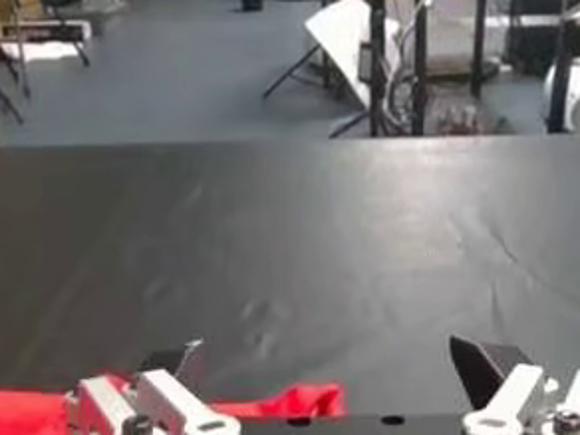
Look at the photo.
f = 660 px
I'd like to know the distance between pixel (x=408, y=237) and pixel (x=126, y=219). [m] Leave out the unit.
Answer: 0.198
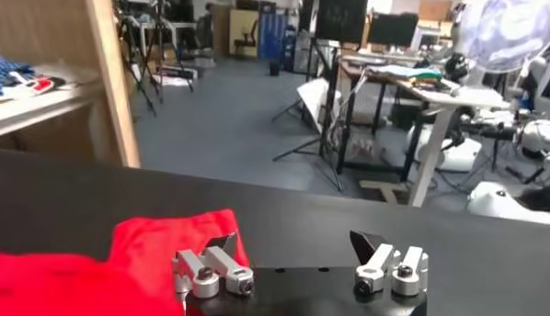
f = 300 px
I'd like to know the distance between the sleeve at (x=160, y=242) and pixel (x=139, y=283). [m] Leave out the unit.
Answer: 0.056
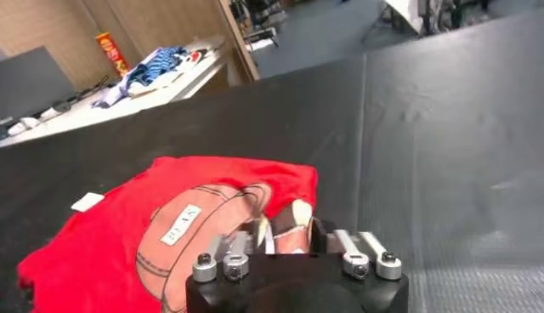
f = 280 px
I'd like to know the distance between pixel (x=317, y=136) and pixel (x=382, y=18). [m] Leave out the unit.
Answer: 3.536
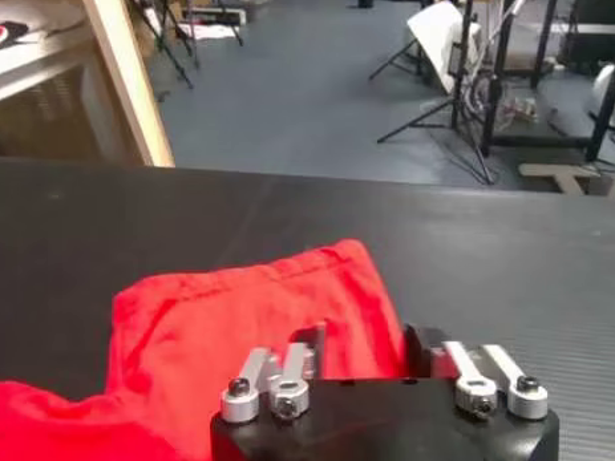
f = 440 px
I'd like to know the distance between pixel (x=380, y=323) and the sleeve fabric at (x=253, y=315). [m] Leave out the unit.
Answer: 0.072
